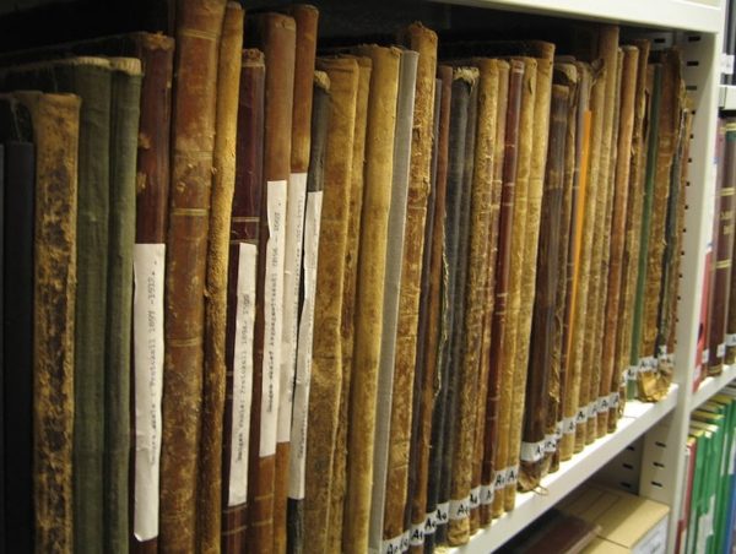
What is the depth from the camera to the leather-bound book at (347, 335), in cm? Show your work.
Opposite edges: (365, 58), (334, 553)
True size across the view ≈ 37.6 cm
Size in the image = √((365 - 334)² + (553 - 58)²) = 496 px
Focal length ≈ 740 px
Depth = focal length · true size / size in the image = 740 · 37.6 / 496 = 56.1 cm
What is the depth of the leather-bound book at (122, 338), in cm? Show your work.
Opposite edges: (125, 58), (113, 553)
True size across the view ≈ 27.9 cm
Size in the image = √((125 - 113)² + (553 - 58)²) = 495 px
Depth = focal length · true size / size in the image = 740 · 27.9 / 495 = 41.7 cm
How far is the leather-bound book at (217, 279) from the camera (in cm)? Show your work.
Opposite edges: (231, 3), (207, 553)
True size across the view ≈ 34.5 cm
Size in the image = √((231 - 207)² + (553 - 3)²) = 551 px
Depth = focal length · true size / size in the image = 740 · 34.5 / 551 = 46.3 cm
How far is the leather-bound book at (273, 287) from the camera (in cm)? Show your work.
Opposite edges: (276, 13), (266, 553)
True size across the view ≈ 35.9 cm
Size in the image = √((276 - 266)² + (553 - 13)²) = 540 px
Depth = focal length · true size / size in the image = 740 · 35.9 / 540 = 49.2 cm
